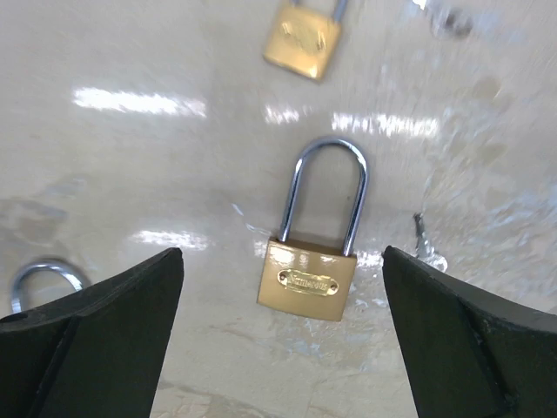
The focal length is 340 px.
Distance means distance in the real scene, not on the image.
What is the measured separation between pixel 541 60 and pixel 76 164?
0.29 meters

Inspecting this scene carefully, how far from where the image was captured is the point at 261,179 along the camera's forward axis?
217 millimetres

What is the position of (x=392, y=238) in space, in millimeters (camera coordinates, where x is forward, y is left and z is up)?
(221, -69, -15)

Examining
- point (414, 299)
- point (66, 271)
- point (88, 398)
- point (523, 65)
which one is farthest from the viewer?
point (66, 271)

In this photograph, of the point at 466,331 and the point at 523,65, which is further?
the point at 523,65

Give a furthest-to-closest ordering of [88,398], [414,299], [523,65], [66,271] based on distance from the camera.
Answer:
[66,271] → [523,65] → [414,299] → [88,398]

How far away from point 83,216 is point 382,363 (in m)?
0.23

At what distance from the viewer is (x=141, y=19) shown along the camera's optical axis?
0.20m

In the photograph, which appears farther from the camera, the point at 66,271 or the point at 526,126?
the point at 66,271

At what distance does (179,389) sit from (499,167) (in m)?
0.27

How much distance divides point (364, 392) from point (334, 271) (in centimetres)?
10.6

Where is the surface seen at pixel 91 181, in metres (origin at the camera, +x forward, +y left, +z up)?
(0.224, 0.128, 0.022)

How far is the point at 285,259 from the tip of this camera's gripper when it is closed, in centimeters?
6.5

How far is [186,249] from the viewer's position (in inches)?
9.11

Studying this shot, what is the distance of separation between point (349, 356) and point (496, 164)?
160mm

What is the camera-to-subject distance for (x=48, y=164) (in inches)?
8.79

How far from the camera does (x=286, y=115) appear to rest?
0.681 ft

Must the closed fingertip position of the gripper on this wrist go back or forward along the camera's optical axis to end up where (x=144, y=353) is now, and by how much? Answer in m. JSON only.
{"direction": "back", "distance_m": 0.040}

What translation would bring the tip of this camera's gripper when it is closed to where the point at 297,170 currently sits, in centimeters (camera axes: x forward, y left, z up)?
(6.3, -0.9, 4.5)

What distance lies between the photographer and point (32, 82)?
21.2 cm

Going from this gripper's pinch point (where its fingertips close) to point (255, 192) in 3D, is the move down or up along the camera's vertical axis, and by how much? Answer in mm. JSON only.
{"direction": "up", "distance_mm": 32}

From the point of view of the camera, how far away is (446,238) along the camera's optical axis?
0.719 ft

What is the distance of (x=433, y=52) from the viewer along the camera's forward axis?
0.20 meters

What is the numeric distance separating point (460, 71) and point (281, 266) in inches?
6.16

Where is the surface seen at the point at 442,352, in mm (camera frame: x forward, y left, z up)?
(93, -43, -38)

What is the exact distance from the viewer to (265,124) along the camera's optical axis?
0.687 feet

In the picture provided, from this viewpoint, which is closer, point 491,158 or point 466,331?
point 466,331
